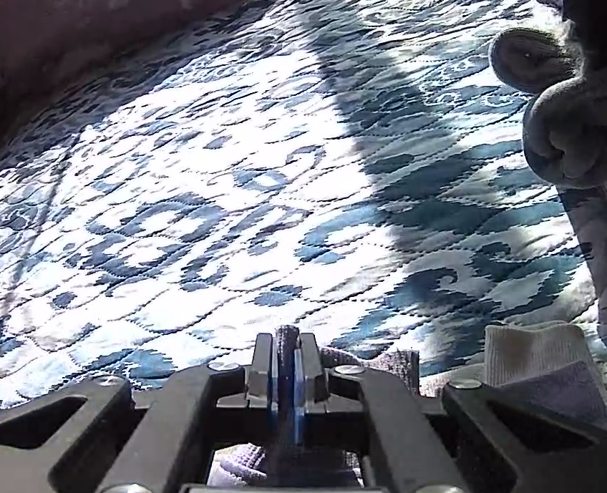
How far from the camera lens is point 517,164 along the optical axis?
337mm

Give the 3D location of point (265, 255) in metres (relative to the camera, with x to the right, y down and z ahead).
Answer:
(-0.026, 0.006, 0.364)

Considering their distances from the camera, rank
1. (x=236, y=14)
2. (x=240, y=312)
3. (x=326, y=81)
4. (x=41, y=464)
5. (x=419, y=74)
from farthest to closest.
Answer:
(x=236, y=14)
(x=326, y=81)
(x=419, y=74)
(x=240, y=312)
(x=41, y=464)

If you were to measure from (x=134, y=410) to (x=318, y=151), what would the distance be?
0.37m

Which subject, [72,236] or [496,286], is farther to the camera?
[72,236]

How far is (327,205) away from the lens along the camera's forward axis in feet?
1.25

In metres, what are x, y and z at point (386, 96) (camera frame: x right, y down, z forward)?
(0.076, -0.136, 0.470)

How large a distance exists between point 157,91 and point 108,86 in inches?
7.72

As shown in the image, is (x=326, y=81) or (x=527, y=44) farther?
(x=326, y=81)

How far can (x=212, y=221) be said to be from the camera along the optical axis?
42.2 cm

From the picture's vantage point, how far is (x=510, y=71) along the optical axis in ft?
0.83

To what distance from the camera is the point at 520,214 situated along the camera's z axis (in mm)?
304

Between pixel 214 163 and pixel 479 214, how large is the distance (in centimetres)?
26.9

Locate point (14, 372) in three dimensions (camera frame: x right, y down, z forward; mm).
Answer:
(-231, 104, 376)

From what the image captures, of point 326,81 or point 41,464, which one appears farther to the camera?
point 326,81

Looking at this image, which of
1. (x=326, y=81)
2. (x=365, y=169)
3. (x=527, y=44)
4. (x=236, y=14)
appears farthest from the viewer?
(x=236, y=14)

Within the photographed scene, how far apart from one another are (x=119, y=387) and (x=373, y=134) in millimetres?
372

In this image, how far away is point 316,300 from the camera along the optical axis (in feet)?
1.04

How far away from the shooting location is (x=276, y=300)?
0.33 m

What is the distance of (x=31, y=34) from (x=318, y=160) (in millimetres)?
849

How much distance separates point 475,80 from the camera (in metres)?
0.43

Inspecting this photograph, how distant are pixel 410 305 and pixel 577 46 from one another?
16.3cm

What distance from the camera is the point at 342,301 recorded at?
0.31 meters
